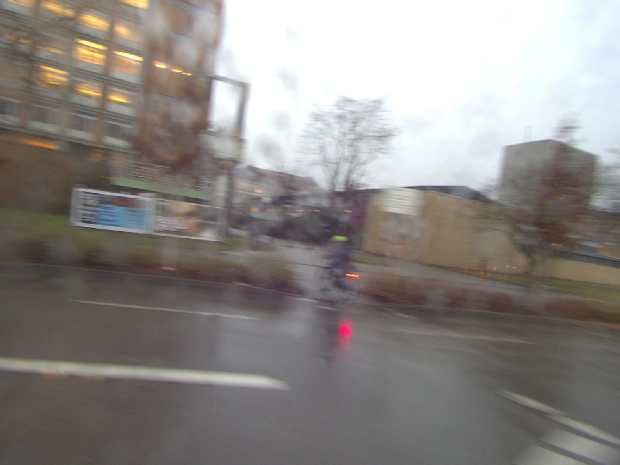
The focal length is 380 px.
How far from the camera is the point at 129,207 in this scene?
18.4 metres

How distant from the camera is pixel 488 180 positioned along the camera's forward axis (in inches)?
914

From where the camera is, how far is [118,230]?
1834 centimetres

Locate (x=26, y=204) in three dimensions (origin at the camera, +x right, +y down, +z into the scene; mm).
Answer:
(-21500, -2055, 28869)

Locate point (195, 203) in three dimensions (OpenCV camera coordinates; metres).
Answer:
(-6.15, -1.50, 20.48)

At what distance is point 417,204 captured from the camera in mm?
11635

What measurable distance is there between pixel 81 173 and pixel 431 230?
86.9 ft

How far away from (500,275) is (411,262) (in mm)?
6451

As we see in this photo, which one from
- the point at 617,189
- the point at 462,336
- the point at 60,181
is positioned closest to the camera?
the point at 462,336

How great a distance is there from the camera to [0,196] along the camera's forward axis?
28.3 meters

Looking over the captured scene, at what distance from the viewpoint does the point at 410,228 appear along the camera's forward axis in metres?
33.0

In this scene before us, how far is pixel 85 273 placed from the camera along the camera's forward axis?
30.2 ft

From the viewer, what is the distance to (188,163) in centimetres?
995

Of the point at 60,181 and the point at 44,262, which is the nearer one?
the point at 44,262

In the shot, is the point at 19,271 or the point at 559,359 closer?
the point at 559,359

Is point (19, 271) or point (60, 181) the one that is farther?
point (60, 181)

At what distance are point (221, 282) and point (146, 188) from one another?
38.1 feet

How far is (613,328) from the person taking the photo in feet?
41.7

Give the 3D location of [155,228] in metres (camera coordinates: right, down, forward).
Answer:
(-7.60, -0.18, 18.70)

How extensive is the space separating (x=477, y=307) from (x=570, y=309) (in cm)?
402

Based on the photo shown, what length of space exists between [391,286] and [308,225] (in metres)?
33.4

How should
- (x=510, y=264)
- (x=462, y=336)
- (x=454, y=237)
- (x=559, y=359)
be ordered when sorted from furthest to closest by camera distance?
1. (x=510, y=264)
2. (x=454, y=237)
3. (x=462, y=336)
4. (x=559, y=359)

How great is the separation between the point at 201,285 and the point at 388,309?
17.2ft
